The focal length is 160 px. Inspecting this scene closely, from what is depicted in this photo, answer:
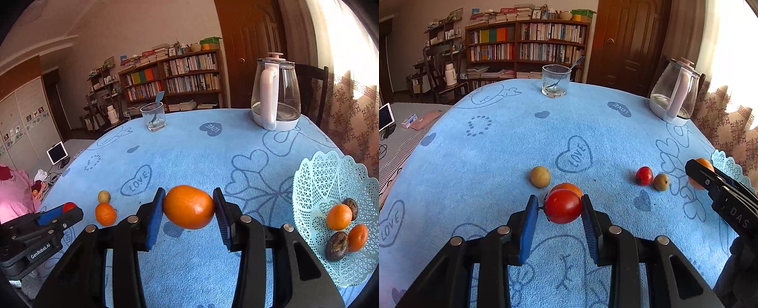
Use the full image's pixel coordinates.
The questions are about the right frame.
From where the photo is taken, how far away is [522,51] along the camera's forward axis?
5.326 feet

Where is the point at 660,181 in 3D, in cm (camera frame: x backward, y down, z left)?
(-21.9, 4.2, -14.2)

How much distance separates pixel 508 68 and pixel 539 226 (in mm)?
2191

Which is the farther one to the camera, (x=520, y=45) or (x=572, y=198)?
(x=520, y=45)

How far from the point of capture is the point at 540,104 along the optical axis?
1.195 ft

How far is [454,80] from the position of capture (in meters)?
1.33

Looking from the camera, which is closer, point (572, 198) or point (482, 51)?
point (572, 198)

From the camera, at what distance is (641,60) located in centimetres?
159.8

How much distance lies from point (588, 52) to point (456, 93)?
1686mm

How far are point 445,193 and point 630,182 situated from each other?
263mm

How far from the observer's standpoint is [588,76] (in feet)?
6.13

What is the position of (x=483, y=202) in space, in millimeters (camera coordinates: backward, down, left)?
(-171, 59, 103)

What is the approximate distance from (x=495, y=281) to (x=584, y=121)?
32.1 centimetres

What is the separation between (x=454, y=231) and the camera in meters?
0.13

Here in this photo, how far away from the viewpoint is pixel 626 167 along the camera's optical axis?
0.838ft

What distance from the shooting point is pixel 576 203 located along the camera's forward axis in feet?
0.36

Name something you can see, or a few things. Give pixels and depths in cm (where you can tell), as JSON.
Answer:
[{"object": "spoon", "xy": [555, 83], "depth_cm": 39.4}, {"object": "brownish fruit", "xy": [661, 181], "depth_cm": 21.8}, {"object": "red tomato", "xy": [563, 205], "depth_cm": 10.8}, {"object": "tablet", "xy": [382, 117]}, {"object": "small yellowish fruit", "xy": [540, 176], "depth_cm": 19.5}, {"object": "orange", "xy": [567, 186]}]

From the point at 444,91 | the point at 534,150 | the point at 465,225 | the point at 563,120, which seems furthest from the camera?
the point at 444,91
